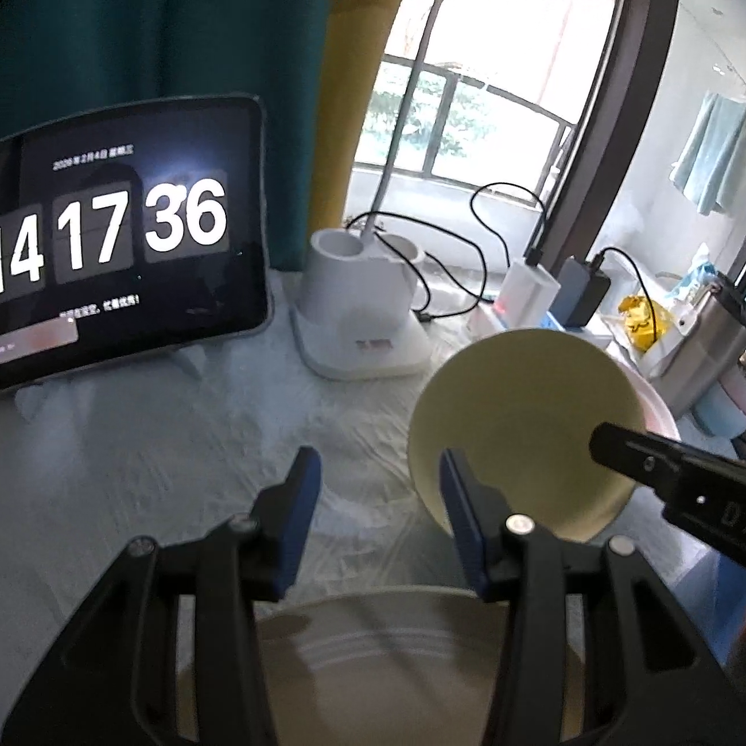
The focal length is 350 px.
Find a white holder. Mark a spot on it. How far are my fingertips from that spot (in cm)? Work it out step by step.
Where the fingertips would meet: at (375, 461), depth ~ 13.1 cm
White holder: at (357, 299), depth ~ 24.8 cm
Ahead = object depth - fingertip depth = 24.8 - 13.1 = 11.7 cm
Right of the fingertips ~ -1.3 cm
Down from the fingertips ~ -8.5 cm
Total distance = sqrt(ahead**2 + right**2 + down**2) = sqrt(11.7**2 + (-1.3)**2 + (-8.5)**2) = 14.5 cm
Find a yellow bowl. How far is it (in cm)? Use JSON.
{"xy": [512, 436], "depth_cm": 18.3}
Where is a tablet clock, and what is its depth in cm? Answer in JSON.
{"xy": [110, 241], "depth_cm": 16.5}
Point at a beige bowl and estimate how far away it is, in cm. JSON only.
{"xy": [380, 655], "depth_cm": 11.4}
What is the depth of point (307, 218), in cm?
27.0
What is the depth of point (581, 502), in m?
0.140
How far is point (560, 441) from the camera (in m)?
0.169
